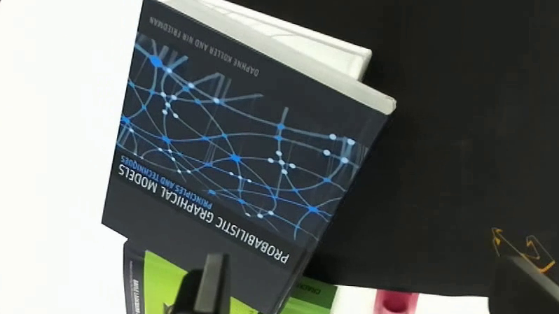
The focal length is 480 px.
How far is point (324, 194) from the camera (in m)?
0.39
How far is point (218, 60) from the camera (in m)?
0.37
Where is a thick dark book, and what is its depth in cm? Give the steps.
Pixel: (251, 126)
Opposite edges: (125, 95), (335, 210)
Span in the image = sqrt((335 - 125)^2 + (210 - 95)^2) = 239 px
True span: about 20.8 cm
Distance = focal length * true span / span in the image = 480 * 20.8 / 239 = 41.8 cm
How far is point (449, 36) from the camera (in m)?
0.39
